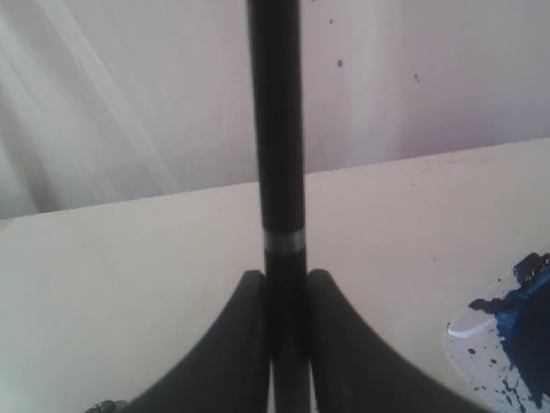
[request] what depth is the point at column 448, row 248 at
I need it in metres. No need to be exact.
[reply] Maybe 0.48m.
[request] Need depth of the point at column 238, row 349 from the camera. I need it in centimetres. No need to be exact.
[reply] 8cm or so.
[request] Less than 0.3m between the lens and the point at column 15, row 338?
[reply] Nope
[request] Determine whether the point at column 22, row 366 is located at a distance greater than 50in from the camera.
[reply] Nope
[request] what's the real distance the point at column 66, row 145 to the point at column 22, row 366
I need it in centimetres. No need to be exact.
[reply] It comes to 61cm.
